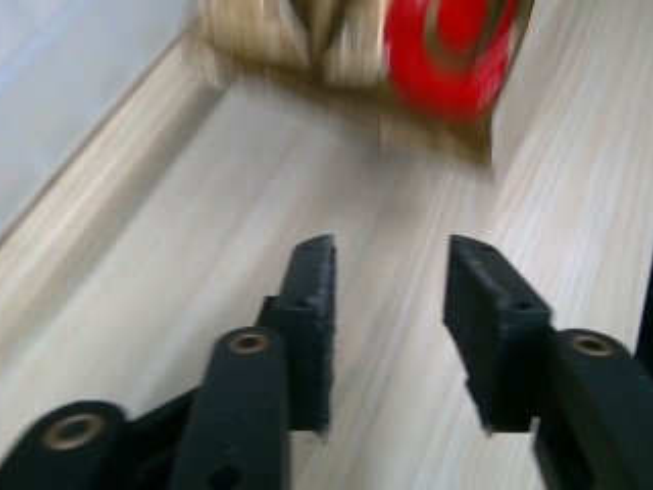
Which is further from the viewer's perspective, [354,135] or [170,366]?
[354,135]

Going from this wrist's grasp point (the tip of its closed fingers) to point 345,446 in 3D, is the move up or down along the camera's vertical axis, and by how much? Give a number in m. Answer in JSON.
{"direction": "down", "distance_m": 0.057}

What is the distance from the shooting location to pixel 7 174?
15.7 centimetres

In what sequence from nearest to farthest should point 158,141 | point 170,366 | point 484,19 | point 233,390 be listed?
point 233,390, point 484,19, point 170,366, point 158,141

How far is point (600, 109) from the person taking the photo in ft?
0.644

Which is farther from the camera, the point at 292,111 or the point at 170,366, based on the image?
the point at 292,111

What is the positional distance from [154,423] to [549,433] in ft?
0.205

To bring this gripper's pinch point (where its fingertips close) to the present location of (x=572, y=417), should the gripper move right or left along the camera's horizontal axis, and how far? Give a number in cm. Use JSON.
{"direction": "right", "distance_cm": 1.8}

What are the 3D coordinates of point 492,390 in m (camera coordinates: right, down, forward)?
(0.029, 0.026, 0.076)

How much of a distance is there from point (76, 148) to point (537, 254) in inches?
7.06

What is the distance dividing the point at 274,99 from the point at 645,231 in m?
0.163

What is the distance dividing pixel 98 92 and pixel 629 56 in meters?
0.244

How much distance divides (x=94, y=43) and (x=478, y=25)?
0.142 meters

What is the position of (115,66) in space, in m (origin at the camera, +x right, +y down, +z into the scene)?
(-0.082, -0.070, 0.176)

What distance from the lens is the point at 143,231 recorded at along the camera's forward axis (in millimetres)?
158

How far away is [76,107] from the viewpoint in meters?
0.170

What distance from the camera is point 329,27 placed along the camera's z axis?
11.5cm

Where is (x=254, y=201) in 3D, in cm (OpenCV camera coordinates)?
(-2.7, -1.6, 16.6)

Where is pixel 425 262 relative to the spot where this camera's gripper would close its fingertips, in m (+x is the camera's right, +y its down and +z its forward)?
(0.020, 0.000, 0.051)

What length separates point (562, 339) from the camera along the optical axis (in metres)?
0.071

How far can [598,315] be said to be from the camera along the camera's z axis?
0.161 meters

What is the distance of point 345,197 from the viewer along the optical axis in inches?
6.68

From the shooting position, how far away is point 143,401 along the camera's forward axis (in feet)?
0.457

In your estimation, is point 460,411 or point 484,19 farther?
point 460,411

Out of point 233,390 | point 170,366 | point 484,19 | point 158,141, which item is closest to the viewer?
point 233,390

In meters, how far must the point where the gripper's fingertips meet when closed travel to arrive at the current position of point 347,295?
0.047

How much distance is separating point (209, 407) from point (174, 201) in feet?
0.388
